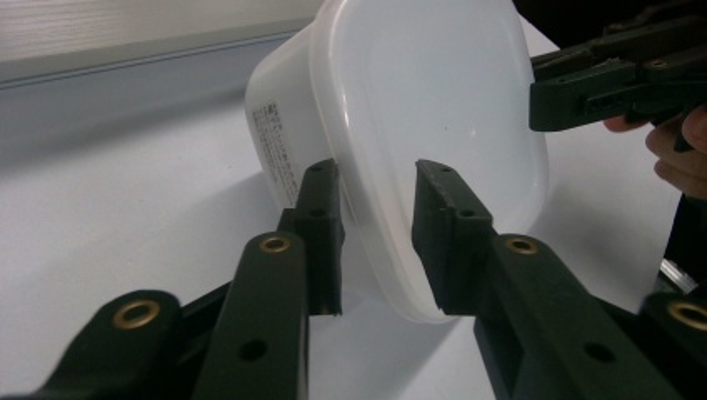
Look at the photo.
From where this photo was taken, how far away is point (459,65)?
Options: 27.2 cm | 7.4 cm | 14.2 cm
14.2 cm
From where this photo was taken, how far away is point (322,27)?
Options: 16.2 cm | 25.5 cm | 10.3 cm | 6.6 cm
10.3 cm
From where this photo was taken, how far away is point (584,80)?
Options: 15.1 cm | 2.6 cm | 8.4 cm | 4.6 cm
15.1 cm
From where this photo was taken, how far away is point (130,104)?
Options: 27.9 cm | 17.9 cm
17.9 cm
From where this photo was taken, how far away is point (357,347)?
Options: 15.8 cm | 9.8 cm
15.8 cm
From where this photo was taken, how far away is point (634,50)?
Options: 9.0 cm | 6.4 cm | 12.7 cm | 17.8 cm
17.8 cm
